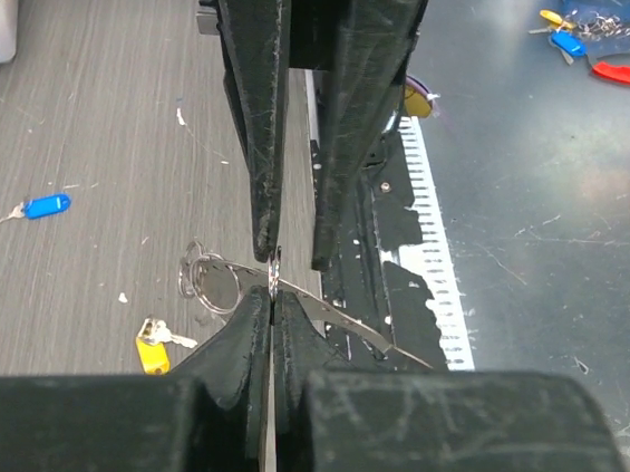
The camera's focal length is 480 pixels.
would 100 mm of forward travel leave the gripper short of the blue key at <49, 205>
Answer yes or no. Yes.
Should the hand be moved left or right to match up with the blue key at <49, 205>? Left.
